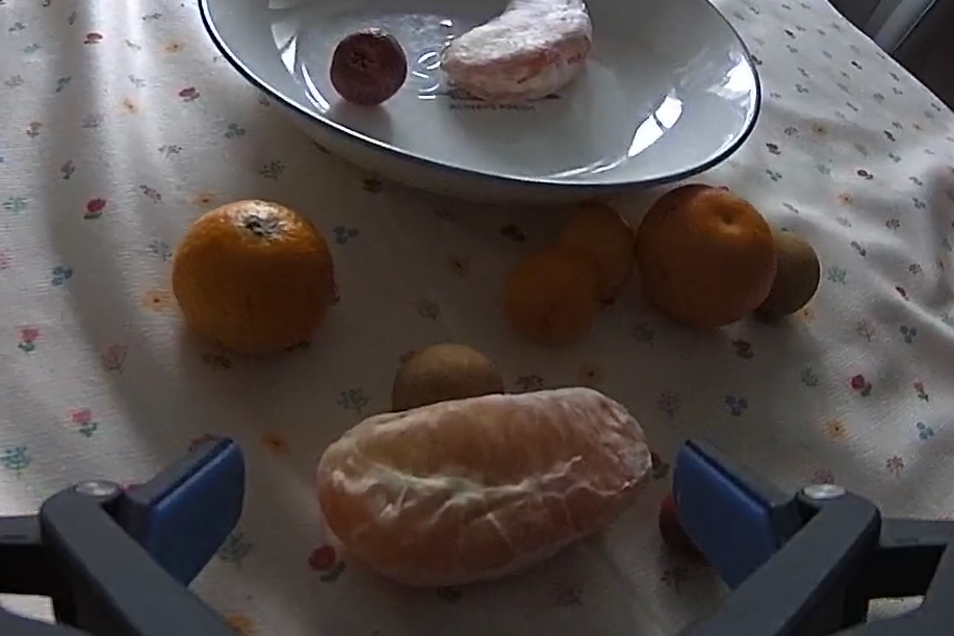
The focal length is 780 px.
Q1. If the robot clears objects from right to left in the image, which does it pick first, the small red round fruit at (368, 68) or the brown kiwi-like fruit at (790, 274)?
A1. The brown kiwi-like fruit.

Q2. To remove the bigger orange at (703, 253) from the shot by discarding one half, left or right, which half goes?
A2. Right.

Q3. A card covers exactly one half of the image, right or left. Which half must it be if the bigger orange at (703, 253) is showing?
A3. Left.

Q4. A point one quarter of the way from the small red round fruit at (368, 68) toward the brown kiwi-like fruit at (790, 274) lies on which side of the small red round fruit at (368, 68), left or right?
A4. Right.

